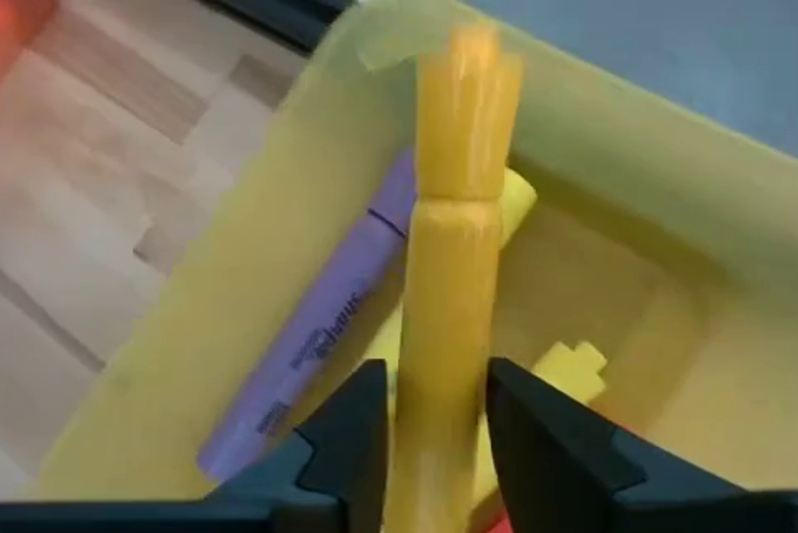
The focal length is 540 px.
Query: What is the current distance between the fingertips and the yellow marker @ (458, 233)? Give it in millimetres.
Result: Estimated at 33 millimeters.
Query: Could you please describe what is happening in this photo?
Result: A gripper with dark jaws is holding a yellow-orange marker above a yellow bin. Inside the bin are other items, including a purple marker and some yellow ones. A light wood-patterned surface can be seen outside the bin on the left.
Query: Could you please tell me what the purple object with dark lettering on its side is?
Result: It is a Sharpie marker.
